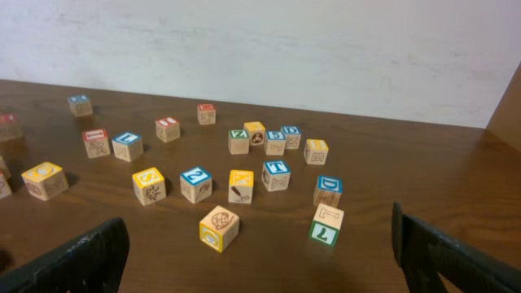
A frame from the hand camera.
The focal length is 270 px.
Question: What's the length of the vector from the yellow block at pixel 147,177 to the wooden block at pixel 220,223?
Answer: 0.112m

